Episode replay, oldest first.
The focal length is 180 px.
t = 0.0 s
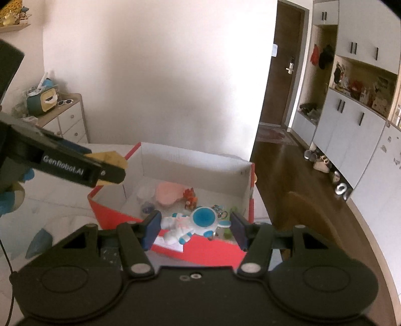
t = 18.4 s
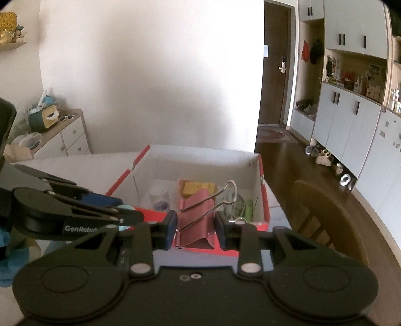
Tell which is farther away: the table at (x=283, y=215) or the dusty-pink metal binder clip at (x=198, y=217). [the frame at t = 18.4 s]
The table

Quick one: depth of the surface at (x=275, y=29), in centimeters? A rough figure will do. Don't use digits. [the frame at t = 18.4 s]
Two hundred two centimetres

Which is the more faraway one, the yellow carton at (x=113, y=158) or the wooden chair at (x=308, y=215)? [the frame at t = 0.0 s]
The wooden chair

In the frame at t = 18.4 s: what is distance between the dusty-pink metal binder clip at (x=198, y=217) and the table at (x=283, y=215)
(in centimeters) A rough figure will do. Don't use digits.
Thirty-three centimetres

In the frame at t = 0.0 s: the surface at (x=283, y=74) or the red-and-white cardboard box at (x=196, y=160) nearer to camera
The red-and-white cardboard box at (x=196, y=160)

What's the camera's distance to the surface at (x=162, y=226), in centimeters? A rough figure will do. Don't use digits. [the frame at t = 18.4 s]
Ten centimetres

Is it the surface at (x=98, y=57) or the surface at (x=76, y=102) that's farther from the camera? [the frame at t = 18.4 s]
The surface at (x=76, y=102)

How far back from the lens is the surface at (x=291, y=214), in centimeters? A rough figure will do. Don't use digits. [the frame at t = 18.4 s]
Fifty-one centimetres

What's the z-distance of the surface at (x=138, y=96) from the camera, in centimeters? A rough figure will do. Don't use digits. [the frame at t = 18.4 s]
One hundred thirteen centimetres

